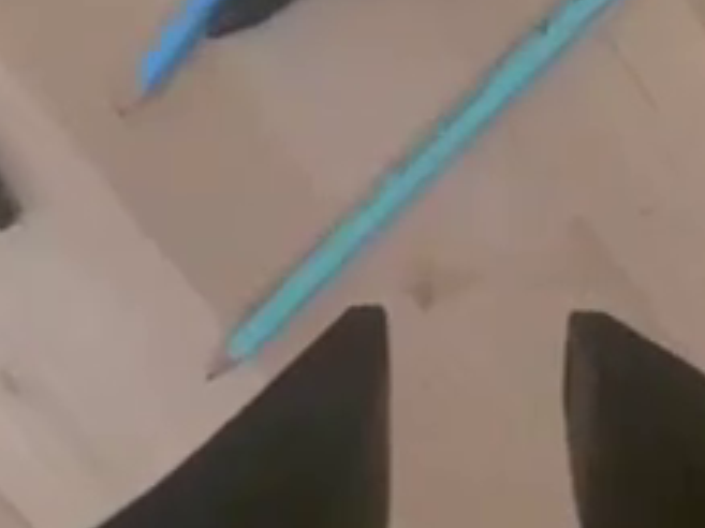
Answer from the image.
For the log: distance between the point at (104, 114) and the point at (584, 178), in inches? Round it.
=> 5 inches
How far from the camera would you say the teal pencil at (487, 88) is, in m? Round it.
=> 0.24 metres
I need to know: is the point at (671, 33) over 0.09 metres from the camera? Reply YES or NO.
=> YES
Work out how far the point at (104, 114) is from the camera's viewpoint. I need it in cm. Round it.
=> 26 centimetres
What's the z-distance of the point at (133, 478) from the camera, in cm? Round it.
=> 31 centimetres
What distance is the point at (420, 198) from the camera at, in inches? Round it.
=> 10 inches
